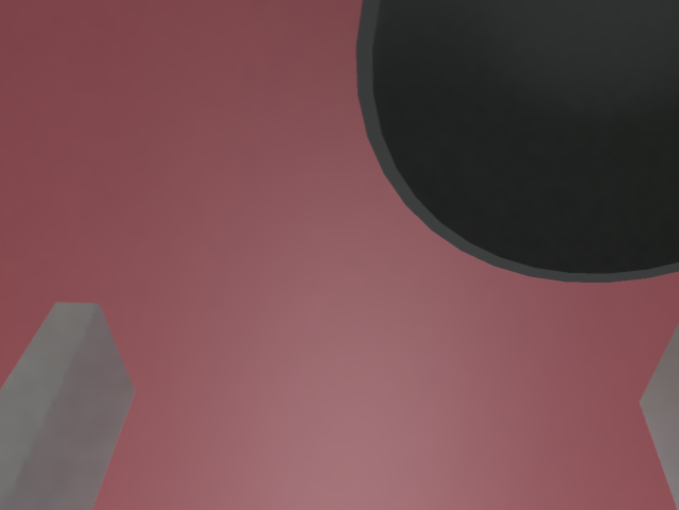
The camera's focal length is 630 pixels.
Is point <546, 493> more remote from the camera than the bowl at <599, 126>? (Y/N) Y
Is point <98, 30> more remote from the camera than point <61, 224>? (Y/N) N
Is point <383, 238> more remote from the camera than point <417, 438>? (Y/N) N
